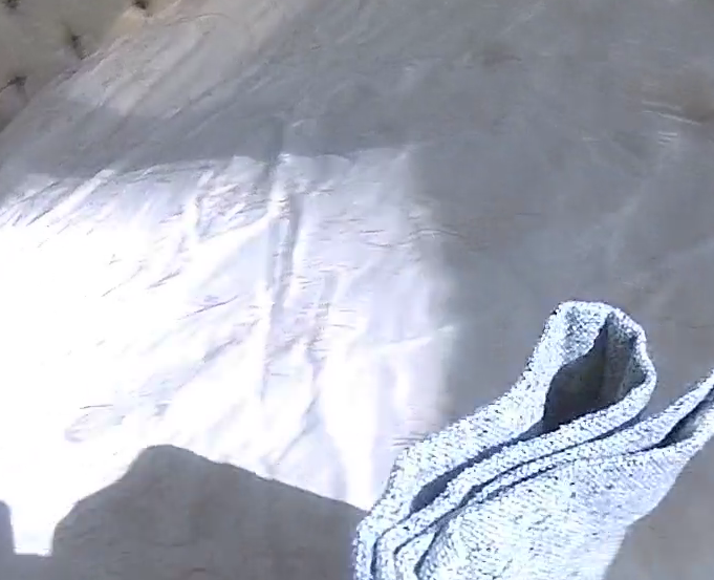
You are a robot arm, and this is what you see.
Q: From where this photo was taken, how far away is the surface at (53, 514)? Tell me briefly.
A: Close to 21.2 inches.
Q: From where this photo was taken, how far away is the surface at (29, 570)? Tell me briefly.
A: Close to 19.7 inches.
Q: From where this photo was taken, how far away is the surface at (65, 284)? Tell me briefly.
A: Close to 33.5 inches.
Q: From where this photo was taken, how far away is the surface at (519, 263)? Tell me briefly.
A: Close to 20.8 inches.
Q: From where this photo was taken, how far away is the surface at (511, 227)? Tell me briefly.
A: Close to 22.3 inches.
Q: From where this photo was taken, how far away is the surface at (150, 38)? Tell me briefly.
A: Close to 55.0 inches.
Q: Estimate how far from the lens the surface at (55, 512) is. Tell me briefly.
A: Maybe 21.2 inches.
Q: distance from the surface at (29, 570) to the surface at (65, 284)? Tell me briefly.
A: Just about 16.4 inches.
